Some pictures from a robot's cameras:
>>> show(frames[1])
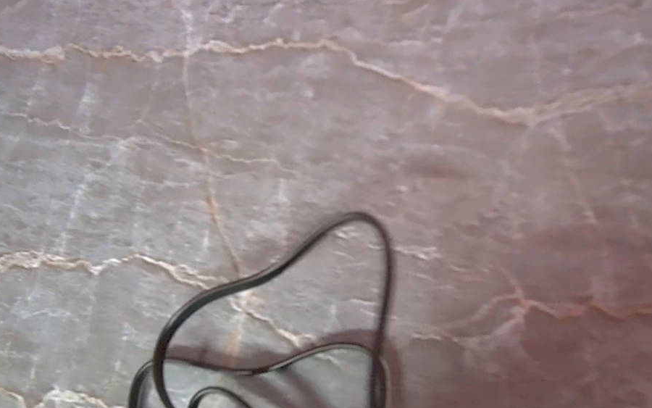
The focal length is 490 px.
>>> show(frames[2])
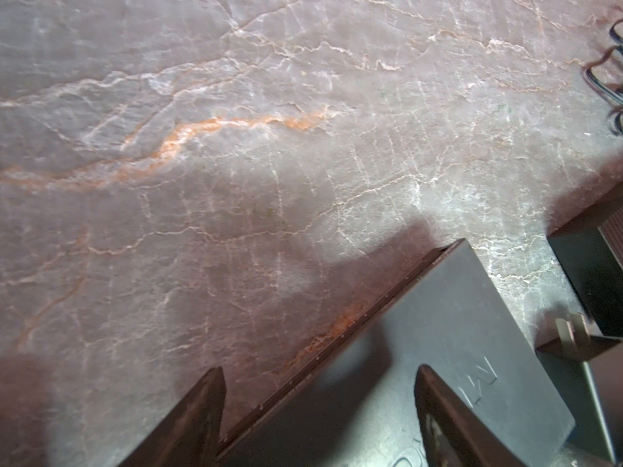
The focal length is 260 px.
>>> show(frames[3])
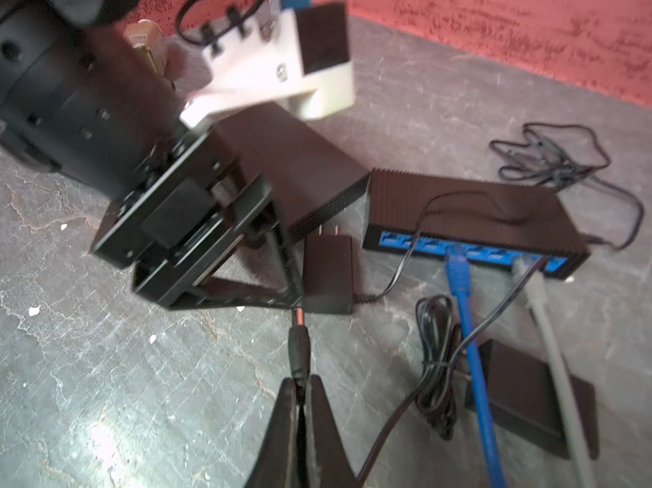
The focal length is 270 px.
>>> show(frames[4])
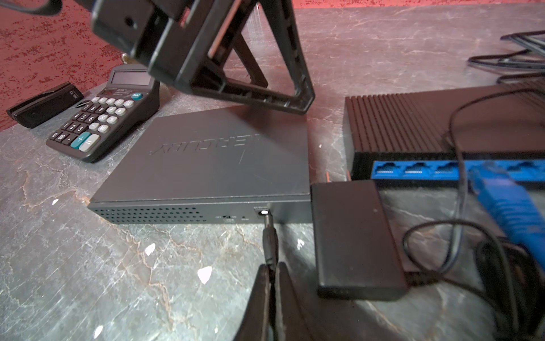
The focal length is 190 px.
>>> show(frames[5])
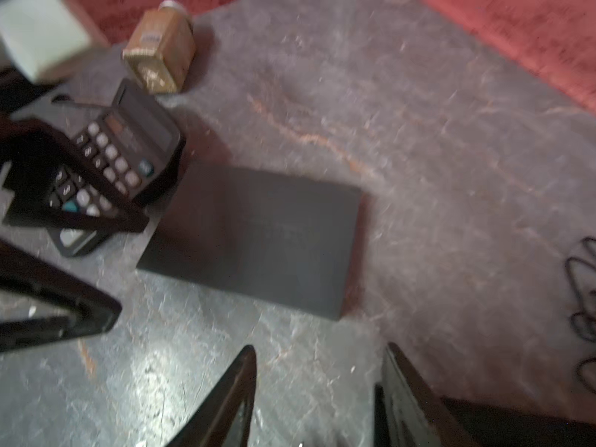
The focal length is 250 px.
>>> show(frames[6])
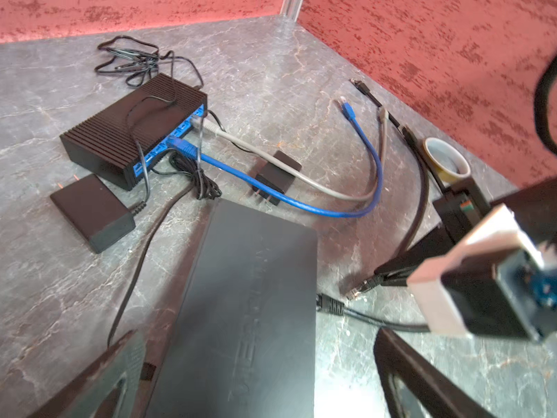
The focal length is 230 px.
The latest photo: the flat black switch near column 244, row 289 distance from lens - 179 mm
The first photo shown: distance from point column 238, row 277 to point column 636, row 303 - 96 mm
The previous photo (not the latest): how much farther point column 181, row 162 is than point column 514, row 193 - 59 mm
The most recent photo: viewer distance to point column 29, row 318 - 143 mm
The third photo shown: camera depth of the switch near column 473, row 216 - 215 mm
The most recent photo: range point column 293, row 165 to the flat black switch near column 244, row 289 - 145 mm
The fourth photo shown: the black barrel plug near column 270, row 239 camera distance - 100 mm
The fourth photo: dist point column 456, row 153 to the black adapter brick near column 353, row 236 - 68 mm
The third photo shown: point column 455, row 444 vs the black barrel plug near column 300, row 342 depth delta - 64 mm
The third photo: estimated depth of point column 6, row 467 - 140 mm
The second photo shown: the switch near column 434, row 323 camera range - 113 mm
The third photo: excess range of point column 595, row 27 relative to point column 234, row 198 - 244 mm
